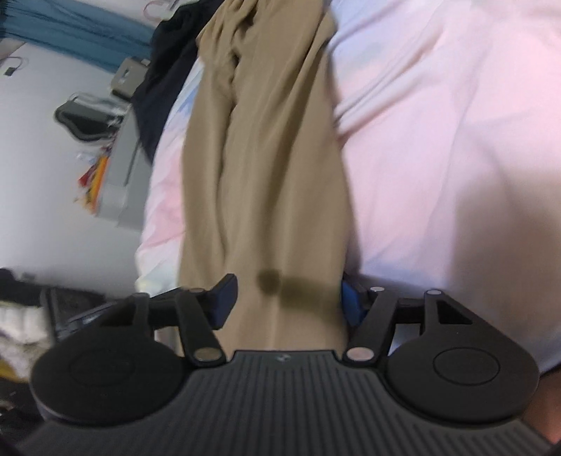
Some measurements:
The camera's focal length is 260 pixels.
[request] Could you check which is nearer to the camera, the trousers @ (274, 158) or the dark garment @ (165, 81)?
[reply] the trousers
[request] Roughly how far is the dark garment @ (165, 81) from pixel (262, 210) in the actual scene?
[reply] 0.554 m
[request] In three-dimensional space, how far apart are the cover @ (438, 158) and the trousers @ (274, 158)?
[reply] 0.118 m
